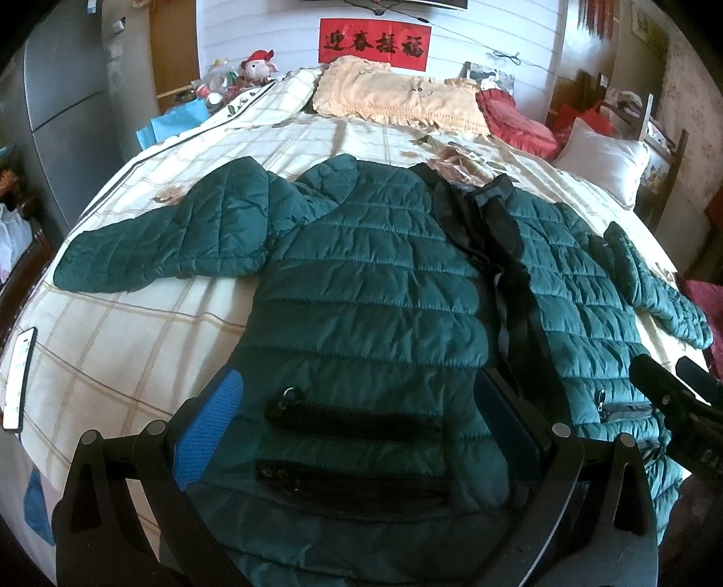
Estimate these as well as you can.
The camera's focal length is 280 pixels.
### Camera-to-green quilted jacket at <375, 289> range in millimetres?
Approx. 221 mm.

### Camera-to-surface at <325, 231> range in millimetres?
Approx. 263 mm.

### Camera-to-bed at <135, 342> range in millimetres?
Approx. 207 mm.

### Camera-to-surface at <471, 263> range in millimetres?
Approx. 251 mm.

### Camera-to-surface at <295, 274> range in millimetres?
Approx. 230 mm.

